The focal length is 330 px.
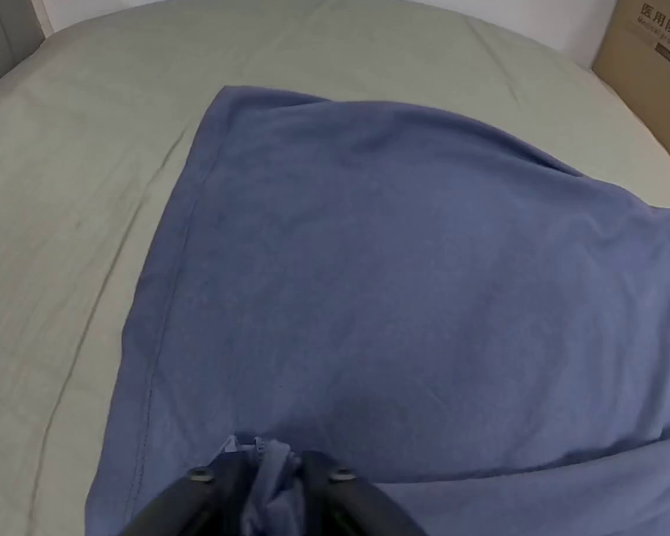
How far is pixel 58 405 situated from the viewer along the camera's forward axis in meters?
0.10

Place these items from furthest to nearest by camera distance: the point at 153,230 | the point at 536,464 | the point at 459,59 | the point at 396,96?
the point at 459,59
the point at 396,96
the point at 153,230
the point at 536,464

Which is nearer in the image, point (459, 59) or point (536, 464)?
point (536, 464)

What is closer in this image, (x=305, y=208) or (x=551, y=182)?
(x=305, y=208)

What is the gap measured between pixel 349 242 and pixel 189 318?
0.08 metres

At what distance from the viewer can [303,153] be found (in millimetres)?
190

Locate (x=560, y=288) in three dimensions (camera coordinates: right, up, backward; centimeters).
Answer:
(13.4, -0.8, -16.9)

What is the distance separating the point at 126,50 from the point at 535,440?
1.790ft

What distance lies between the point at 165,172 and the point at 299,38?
0.27 meters

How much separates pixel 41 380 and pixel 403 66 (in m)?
0.39

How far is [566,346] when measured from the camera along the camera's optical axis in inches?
5.89

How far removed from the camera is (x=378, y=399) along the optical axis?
12.3 cm

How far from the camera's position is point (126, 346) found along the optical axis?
118 millimetres

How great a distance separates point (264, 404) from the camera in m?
0.12

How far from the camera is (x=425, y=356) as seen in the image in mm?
135

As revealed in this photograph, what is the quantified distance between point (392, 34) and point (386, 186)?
0.34 metres

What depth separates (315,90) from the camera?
250mm

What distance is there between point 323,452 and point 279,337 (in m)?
0.05

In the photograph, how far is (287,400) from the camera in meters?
0.12

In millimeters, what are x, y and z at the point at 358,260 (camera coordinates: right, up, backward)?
(11, 4, -156)

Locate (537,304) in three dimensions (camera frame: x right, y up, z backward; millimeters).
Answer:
(110, -16, -160)

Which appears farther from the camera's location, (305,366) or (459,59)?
(459,59)

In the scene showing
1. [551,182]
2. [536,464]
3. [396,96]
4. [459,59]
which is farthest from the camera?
[459,59]
